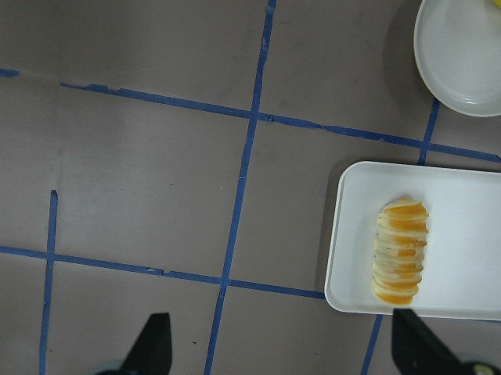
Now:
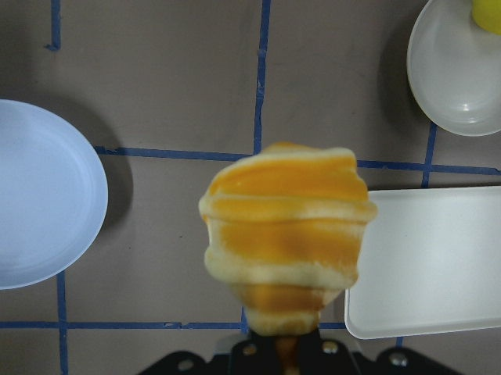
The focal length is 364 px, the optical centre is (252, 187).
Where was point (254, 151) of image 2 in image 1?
[252, 108]
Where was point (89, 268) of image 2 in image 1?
[81, 204]
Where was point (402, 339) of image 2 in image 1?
[382, 317]
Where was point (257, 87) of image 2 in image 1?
[261, 44]
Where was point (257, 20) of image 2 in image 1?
out of view
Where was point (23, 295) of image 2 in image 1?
[17, 222]
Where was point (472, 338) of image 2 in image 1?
[454, 328]
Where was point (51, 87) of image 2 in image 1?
[63, 23]
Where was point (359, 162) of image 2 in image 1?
[356, 131]
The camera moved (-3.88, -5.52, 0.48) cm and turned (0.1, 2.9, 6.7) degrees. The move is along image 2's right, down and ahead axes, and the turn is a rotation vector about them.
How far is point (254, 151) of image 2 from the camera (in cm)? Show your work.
Match in image 1: (252, 108)
Lens distortion: small
Without the rotation = (252, 108) rotated by (-0.1, -2.9, -6.7) degrees = (224, 110)
Shift in y = 110 − 151 = -41 px
Pixels from centre = 110 − 187 = -77 px
Depth = (focal length × move down − pixels from centre × move ahead) ÷ shift = (364 × (-5.52) − (-77) × 0.48) ÷ (-41) = (-2009.28 − (-36.96)) ÷ (-41) = -1972.32 ÷ (-41) = 48.1 cm
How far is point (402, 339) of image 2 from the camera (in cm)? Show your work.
Match in image 1: (382, 317)
Lens distortion: small
Without the rotation = (382, 317) rotated by (-0.1, -2.9, -6.7) degrees = (376, 301)
Shift in y = 301 − 339 = -38 px
Pixels from centre = 301 − 187 = 114 px
Depth = (focal length × move down − pixels from centre × move ahead) ÷ shift = (364 × (-5.52) − 114 × 0.48) ÷ (-38) = (-2009.28 − 54.72) ÷ (-38) = -2064 ÷ (-38) = 54.3 cm
